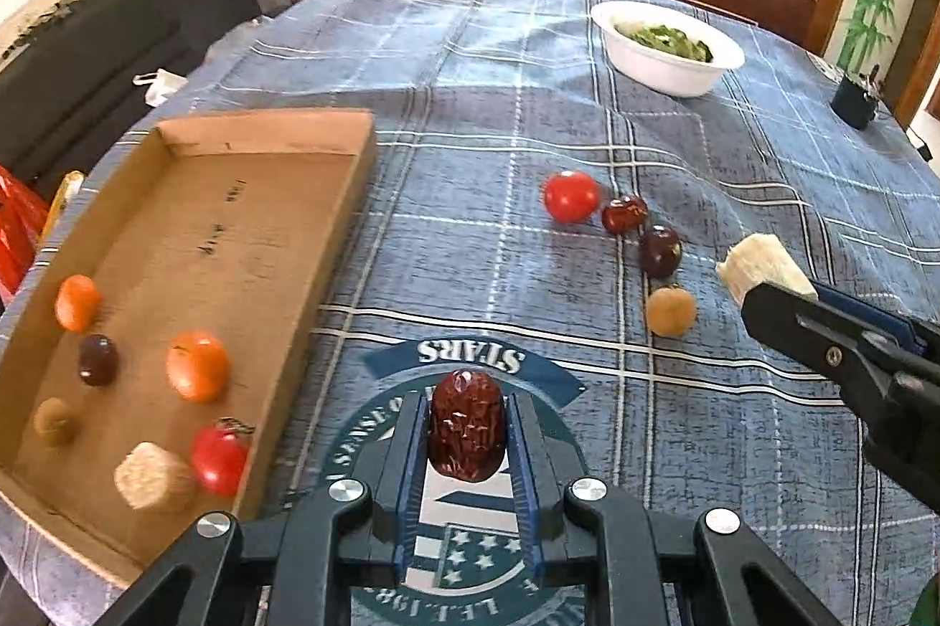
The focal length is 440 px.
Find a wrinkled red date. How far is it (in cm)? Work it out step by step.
Position in the image: (466, 424)
Endpoints: (466, 480), (471, 371)
Apparent span = √((471 − 466)² + (480 − 371)²) = 109 px
Actual span ≈ 3.0 cm
Distance = focal length × actual span / apparent span = 440 × 3.0 / 109 = 12.1 cm
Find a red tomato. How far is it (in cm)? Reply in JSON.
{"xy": [570, 195], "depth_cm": 24.4}
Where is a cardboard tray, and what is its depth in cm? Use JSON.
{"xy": [251, 221], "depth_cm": 26.3}
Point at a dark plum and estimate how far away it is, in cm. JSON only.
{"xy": [660, 252], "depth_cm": 22.4}
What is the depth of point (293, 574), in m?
0.055
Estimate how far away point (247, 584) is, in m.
0.061
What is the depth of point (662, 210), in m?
0.264
